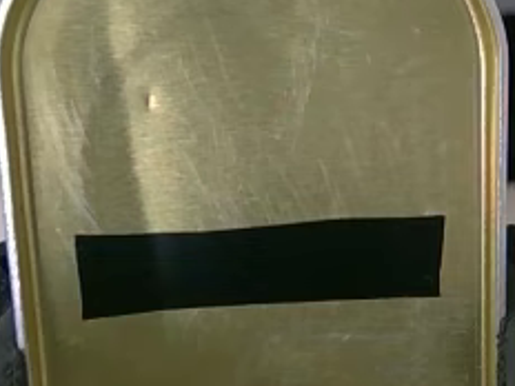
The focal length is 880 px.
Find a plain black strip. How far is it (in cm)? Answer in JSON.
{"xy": [336, 258], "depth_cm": 9.9}
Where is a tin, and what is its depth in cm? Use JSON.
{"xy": [247, 92], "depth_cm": 9.7}
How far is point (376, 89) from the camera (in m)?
0.098
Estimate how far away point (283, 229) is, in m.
0.098
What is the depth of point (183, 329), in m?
0.098
